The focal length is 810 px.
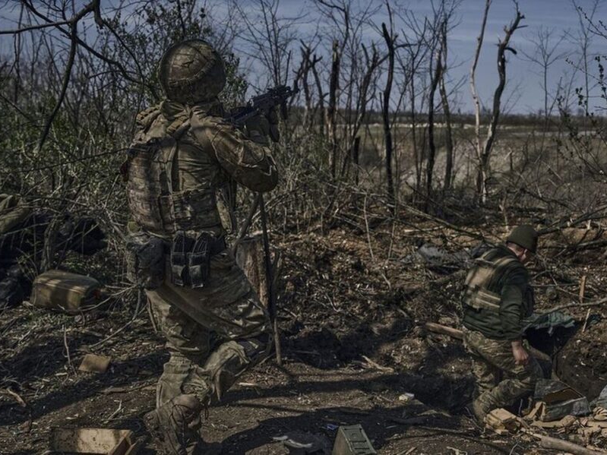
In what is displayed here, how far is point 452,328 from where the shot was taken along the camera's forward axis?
6676 millimetres

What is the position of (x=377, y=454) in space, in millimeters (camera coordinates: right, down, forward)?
(399, 1217, 4300)

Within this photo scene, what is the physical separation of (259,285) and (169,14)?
115 inches

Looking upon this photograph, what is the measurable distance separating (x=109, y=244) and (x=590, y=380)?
13.8 ft

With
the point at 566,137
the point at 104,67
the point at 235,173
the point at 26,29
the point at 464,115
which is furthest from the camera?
the point at 464,115

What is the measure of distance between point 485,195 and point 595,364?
3437 mm

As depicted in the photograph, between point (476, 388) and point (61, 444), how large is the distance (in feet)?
9.05

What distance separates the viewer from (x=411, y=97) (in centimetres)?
1011

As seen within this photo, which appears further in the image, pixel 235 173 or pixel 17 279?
pixel 17 279

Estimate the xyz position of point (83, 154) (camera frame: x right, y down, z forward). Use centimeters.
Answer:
(-196, -65, 728)

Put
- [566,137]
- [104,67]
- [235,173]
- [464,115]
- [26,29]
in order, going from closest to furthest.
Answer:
[235,173] < [26,29] < [104,67] < [566,137] < [464,115]

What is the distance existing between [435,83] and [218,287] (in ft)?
21.1

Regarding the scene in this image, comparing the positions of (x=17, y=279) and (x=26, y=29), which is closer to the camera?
(x=26, y=29)

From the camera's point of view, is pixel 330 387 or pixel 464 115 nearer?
pixel 330 387

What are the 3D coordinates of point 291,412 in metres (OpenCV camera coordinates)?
(-0.07, 1.11, 4.84)

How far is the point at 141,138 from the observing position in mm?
4073

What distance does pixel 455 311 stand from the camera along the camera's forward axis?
6.99m

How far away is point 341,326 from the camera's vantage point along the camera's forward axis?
6633 mm

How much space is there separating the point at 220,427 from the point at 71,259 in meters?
3.12

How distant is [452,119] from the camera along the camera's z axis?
39.5ft

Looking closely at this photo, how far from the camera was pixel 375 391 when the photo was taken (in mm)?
5410

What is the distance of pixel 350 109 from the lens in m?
9.95

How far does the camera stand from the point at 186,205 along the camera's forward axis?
4.00 metres
